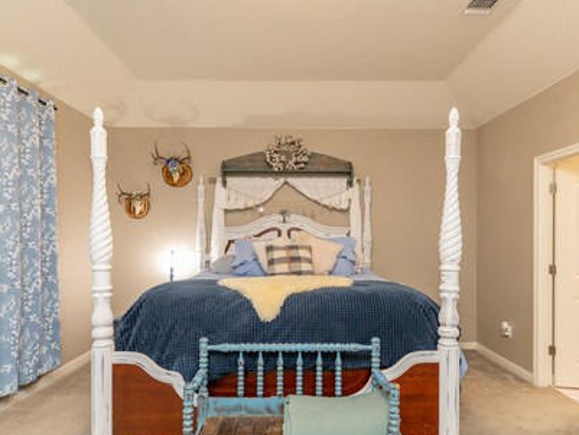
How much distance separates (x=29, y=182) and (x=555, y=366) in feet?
14.1

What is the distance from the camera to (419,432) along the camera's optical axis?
7.65 feet

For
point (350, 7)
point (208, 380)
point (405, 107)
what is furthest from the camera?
point (405, 107)

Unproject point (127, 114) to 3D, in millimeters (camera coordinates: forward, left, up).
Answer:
(4915, 1669, 1050)

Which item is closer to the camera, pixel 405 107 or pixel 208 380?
pixel 208 380

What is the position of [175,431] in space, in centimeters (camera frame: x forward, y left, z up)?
(235, 59, -110)

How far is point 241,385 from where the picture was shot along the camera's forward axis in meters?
2.37

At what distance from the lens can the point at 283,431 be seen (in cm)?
192

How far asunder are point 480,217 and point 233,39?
307 cm

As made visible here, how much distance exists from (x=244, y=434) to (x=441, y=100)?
12.8ft

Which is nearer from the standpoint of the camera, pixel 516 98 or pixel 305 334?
pixel 305 334

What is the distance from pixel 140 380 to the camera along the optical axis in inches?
92.4

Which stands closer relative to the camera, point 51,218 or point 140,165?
point 51,218

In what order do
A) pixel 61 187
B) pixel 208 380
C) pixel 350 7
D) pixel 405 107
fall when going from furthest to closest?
pixel 405 107, pixel 61 187, pixel 350 7, pixel 208 380

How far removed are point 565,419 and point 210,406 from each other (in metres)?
2.36

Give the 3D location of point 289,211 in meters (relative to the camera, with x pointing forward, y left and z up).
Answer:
(4.92, 0.00, 0.05)

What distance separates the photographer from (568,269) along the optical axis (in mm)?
3681

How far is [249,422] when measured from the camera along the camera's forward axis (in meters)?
2.16

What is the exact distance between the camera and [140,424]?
234 centimetres

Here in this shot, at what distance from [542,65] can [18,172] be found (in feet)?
12.7

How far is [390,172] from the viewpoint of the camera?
16.5 feet

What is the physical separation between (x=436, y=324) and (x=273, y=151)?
289cm

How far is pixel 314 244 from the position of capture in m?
4.22
